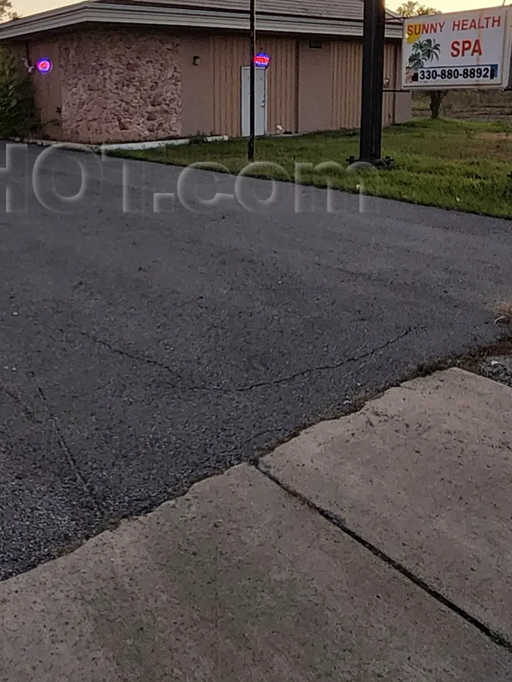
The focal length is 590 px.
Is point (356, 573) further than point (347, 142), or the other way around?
point (347, 142)

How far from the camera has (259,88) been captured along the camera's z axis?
47.0 feet

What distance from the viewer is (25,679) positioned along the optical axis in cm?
167

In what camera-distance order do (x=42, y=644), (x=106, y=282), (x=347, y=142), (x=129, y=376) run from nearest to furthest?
(x=42, y=644) < (x=129, y=376) < (x=106, y=282) < (x=347, y=142)

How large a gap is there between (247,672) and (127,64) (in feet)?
43.0

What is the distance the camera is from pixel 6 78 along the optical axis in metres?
14.5

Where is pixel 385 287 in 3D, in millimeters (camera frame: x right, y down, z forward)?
(920, -473, 4574)

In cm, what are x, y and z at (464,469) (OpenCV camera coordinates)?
(76, 42, 262)

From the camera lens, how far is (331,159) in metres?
10.8

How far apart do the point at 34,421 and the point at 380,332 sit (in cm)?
210

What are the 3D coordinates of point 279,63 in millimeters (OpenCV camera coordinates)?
(675, -7465, 14720)

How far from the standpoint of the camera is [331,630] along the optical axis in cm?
191

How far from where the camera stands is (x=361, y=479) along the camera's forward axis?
250cm

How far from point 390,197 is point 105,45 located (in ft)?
27.0

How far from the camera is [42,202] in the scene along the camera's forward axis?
7.19 meters

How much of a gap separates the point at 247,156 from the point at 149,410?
9378mm

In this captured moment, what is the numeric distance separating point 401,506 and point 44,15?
13.4 metres

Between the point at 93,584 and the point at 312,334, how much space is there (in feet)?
6.95

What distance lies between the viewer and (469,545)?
2245 millimetres

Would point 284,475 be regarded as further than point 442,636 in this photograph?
Yes

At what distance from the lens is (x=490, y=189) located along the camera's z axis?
25.5ft

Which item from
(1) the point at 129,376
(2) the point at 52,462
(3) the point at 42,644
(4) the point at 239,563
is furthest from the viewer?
(1) the point at 129,376

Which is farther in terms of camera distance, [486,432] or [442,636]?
[486,432]
